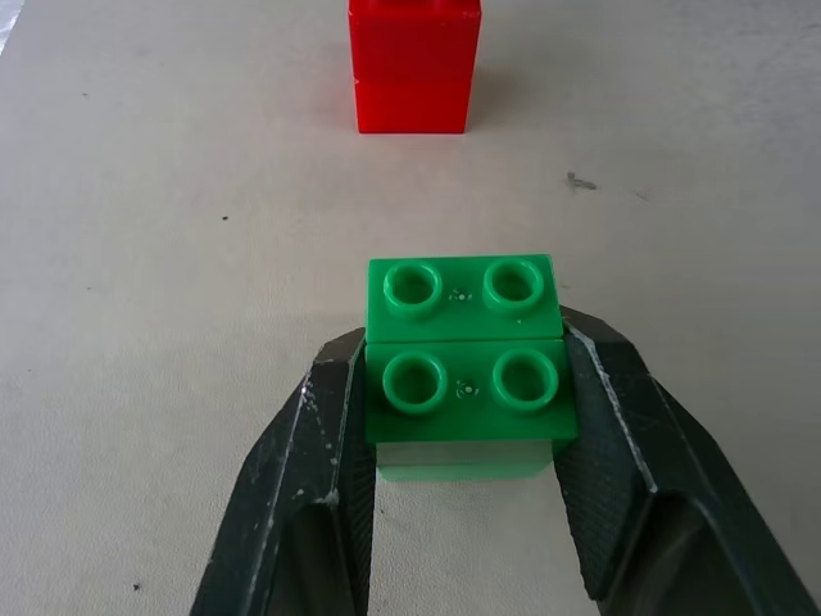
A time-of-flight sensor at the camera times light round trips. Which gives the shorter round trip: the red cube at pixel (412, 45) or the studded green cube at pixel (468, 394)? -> the studded green cube
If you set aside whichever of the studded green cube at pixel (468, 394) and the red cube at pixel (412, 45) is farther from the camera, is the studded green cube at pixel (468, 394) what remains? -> yes
